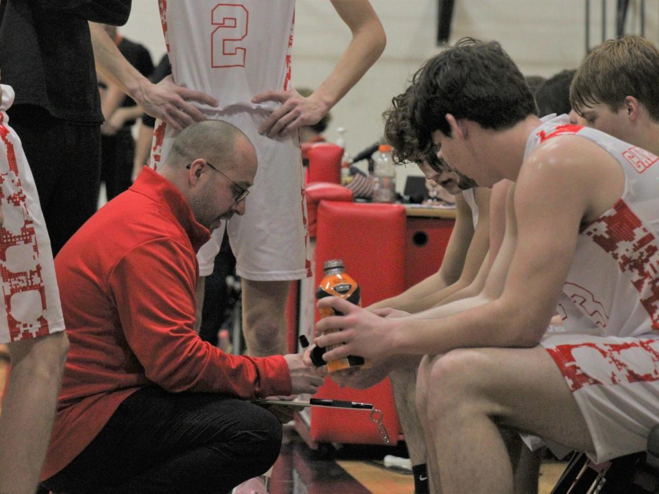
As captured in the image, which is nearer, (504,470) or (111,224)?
(504,470)

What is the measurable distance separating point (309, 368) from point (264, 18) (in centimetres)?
125

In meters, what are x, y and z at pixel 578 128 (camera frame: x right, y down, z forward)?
(0.47, -0.22, 3.66)

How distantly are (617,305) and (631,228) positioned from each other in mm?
224

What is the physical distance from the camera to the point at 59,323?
3.92 metres

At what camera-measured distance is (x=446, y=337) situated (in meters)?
3.62

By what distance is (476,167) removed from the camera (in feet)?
12.7

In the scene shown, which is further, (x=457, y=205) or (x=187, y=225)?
(x=457, y=205)

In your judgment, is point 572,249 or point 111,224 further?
point 111,224

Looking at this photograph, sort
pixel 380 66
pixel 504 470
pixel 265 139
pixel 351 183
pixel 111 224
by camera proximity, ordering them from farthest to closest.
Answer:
pixel 380 66
pixel 351 183
pixel 265 139
pixel 111 224
pixel 504 470

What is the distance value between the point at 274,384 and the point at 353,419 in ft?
7.98

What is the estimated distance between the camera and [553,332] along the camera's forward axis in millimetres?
3945

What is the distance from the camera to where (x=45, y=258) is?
12.7ft

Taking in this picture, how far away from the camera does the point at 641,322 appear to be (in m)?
3.69

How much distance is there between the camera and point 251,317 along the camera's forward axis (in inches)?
212

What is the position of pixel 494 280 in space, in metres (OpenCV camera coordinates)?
(0.36, 0.07, 4.29)

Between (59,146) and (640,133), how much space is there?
1442 mm

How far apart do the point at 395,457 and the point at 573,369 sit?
11.0ft

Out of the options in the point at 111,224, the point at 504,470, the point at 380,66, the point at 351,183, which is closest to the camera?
the point at 504,470

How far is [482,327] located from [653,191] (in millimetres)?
406

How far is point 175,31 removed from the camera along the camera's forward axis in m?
5.27

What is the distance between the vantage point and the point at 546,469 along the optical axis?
6613 mm

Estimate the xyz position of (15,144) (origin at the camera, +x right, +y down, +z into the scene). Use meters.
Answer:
(-0.64, -0.21, 3.95)
